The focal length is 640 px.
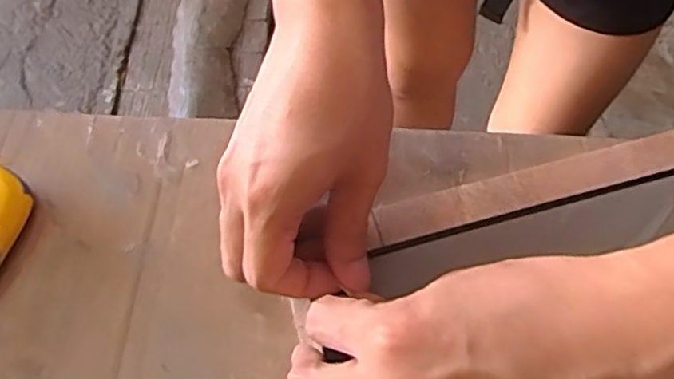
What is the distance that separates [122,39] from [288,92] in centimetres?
124.4

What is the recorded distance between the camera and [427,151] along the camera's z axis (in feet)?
1.178

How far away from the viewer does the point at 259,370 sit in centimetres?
31.2

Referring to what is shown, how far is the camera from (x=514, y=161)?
351 mm

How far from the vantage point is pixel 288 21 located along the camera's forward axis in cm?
28.8

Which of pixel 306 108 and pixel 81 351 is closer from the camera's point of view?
pixel 306 108

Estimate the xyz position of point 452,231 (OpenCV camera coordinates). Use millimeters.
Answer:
(59, 21, 330)

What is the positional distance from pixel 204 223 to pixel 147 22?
118.9cm

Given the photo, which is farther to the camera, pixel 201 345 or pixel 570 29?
pixel 570 29

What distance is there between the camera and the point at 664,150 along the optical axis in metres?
0.345

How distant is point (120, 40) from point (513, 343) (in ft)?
4.413

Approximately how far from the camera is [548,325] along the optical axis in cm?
21.8

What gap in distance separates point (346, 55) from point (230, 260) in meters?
0.109

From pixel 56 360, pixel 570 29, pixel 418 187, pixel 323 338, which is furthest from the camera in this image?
pixel 570 29

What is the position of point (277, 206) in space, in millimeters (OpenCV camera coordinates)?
(-24, 7, 265)

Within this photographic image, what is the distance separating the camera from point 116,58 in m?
1.373

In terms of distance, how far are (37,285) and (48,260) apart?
0.013 metres

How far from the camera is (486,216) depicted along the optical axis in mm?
332

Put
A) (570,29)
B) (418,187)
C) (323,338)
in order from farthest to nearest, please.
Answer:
1. (570,29)
2. (418,187)
3. (323,338)

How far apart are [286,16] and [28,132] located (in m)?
0.181

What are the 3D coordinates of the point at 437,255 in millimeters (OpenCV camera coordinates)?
(51, 33, 325)

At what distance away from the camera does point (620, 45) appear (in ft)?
1.804
